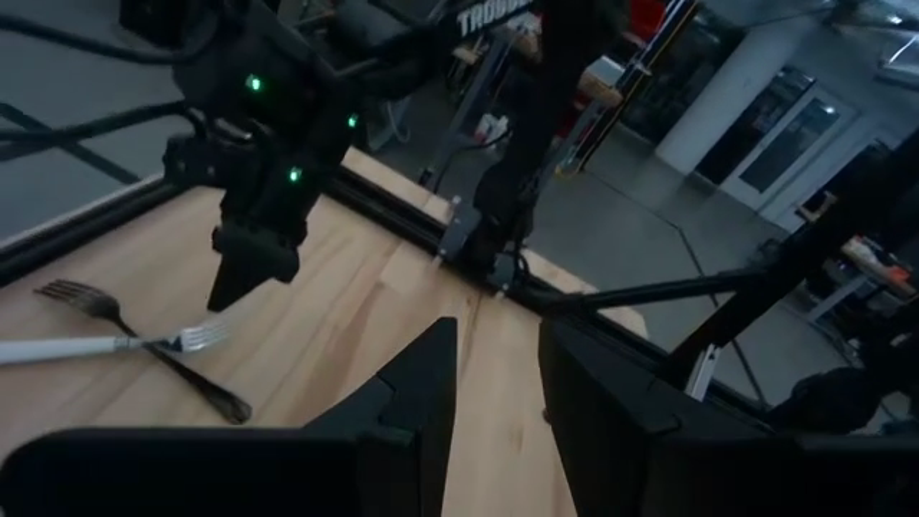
the black fork located at (91,300) lateral displacement from the gripper axis = Left: 0.322 m.
the black fork located at (91,300) depth along approach from the gripper tips = 0.253 m.
